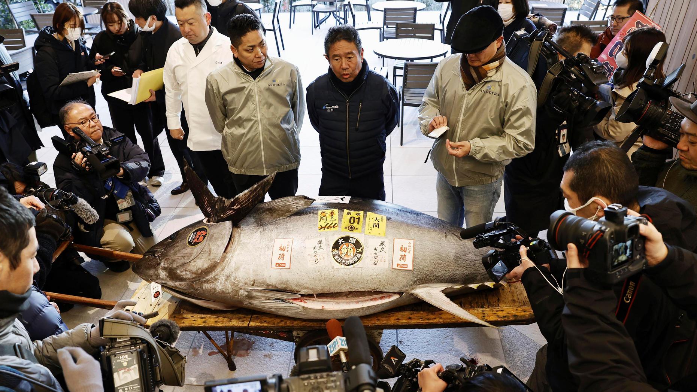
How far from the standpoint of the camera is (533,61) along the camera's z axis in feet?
8.91

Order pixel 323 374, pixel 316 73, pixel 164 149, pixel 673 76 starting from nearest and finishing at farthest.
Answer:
pixel 323 374 < pixel 673 76 < pixel 164 149 < pixel 316 73

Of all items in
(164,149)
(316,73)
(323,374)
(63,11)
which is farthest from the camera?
(316,73)

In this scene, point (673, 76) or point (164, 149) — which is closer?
point (673, 76)

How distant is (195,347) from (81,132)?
1481 mm

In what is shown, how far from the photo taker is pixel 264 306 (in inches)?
86.8

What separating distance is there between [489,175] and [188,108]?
211 centimetres

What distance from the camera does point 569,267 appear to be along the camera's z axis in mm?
1366

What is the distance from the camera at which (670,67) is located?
3.74 meters

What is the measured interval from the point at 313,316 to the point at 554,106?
174 centimetres

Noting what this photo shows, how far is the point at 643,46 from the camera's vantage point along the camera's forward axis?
2.62 m

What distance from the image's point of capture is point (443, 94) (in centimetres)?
262

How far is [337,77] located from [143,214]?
1721mm

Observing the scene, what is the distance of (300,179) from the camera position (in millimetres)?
4287

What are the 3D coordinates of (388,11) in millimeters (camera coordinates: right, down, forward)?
(632, -2888, 7147)

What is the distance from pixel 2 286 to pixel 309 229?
1.25 meters

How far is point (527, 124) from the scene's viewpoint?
7.87ft

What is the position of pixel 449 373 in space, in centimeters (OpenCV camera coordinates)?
(36, 62, 161)

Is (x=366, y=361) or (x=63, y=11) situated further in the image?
(x=63, y=11)

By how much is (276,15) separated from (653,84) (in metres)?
6.99

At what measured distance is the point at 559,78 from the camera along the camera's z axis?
254cm

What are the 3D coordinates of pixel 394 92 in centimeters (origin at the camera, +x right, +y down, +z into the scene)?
(28, -63, 277)

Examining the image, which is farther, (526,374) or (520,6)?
(520,6)
